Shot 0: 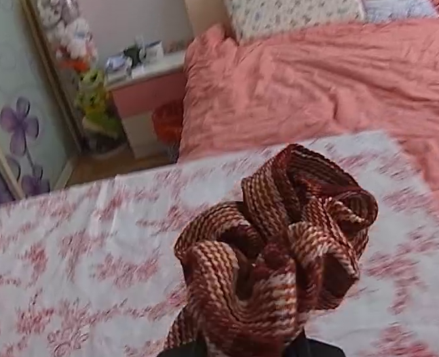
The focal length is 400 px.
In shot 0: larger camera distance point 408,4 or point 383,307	Point 408,4
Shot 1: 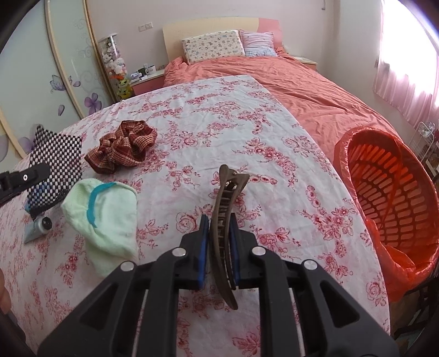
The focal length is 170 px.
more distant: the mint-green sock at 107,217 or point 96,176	Point 96,176
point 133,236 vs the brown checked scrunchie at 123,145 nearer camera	Point 133,236
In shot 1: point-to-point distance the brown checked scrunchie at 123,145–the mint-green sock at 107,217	3.4 in
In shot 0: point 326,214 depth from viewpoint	4.7 in
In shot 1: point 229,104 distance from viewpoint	10.0 in
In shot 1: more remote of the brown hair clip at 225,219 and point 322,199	Point 322,199
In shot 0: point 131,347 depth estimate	10.7 in
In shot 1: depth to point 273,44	61.3 in
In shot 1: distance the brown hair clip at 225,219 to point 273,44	93.1 in
